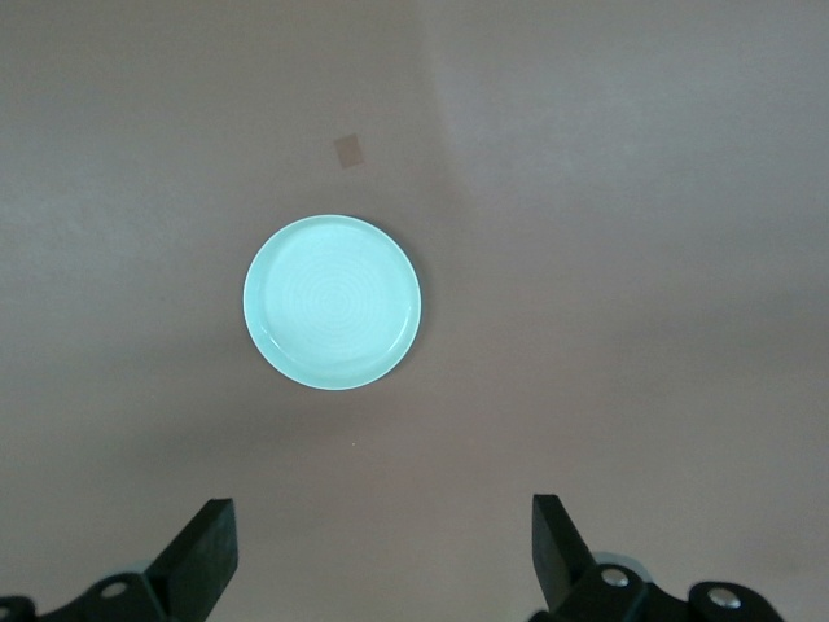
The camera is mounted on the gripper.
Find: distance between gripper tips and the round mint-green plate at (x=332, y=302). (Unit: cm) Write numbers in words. thirty-nine centimetres
